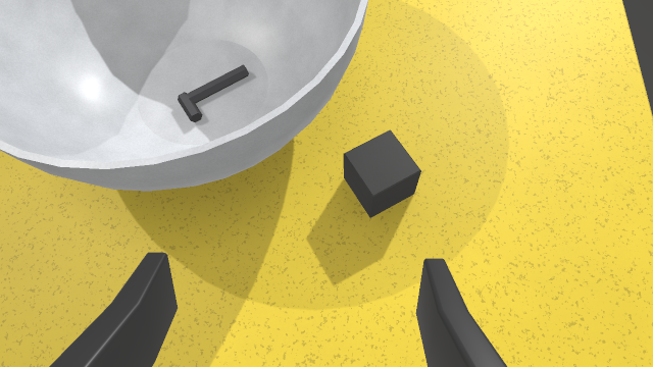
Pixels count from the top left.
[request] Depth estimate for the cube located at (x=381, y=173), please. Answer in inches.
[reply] 8.8 in
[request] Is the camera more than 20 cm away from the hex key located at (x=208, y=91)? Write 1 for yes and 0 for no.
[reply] 1
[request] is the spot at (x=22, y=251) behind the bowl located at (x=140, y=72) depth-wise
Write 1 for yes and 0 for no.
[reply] 0
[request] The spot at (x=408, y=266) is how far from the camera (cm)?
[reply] 23.0 cm
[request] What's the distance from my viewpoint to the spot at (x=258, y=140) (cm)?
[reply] 17.7 cm
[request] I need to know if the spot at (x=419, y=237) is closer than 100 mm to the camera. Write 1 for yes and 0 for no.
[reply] 0
